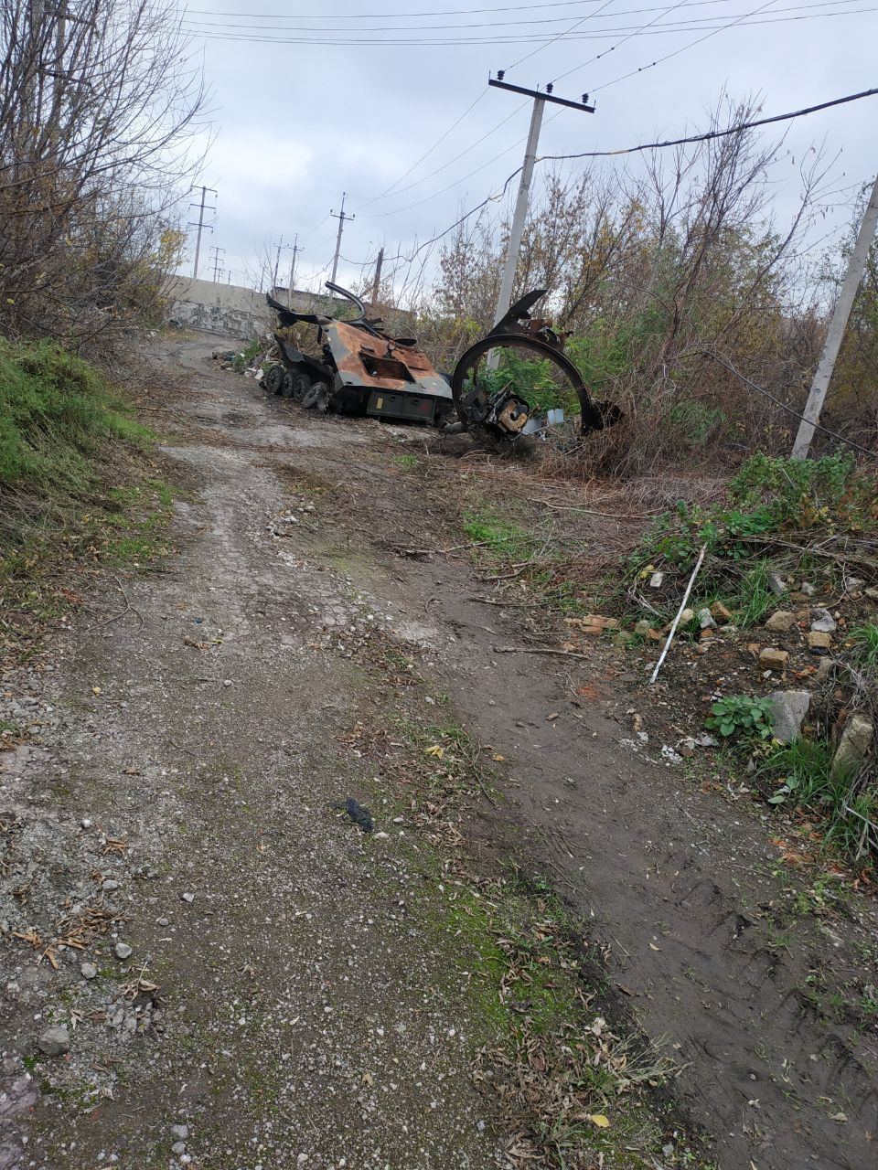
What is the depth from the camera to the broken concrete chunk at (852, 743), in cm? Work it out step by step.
Edges: (864, 716), (840, 779)
Actual size across the line of sight ≈ 34.7 cm
Apparent size = sqrt((864 - 840)^2 + (779 - 716)^2) = 67 px
Focal length ≈ 720 px
Distance from the camera = focal length * actual size / apparent size = 720 * 34.7 / 67 = 372.9 cm
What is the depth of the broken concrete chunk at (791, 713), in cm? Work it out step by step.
Edges: (788, 690), (788, 744)
Actual size across the line of sight ≈ 30.1 cm
Apparent size = 744 - 690 = 54 px
Distance from the camera = focal length * actual size / apparent size = 720 * 30.1 / 54 = 401.3 cm
